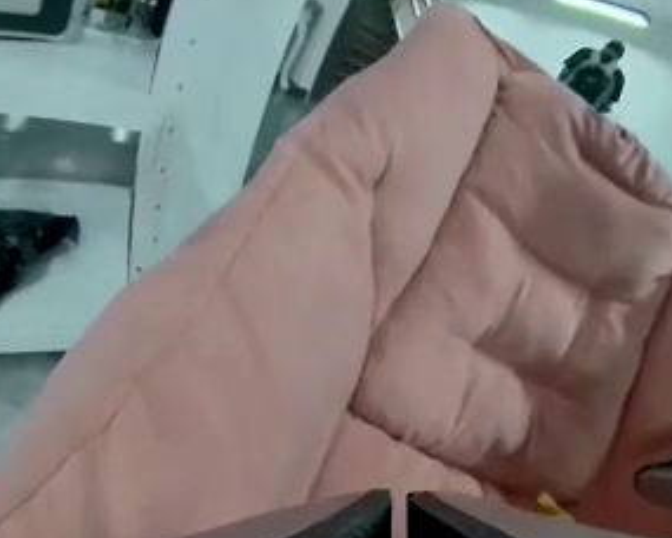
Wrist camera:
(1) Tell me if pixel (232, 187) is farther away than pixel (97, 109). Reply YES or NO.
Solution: YES.
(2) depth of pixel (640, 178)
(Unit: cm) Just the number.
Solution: 35.5
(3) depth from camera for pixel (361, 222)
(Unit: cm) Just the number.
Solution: 29.8
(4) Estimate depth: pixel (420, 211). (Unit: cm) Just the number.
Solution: 36.0
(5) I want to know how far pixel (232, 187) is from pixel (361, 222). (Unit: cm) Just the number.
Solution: 78.8
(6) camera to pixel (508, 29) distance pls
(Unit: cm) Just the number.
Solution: 356.3
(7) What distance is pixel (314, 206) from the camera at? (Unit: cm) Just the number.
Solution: 26.1
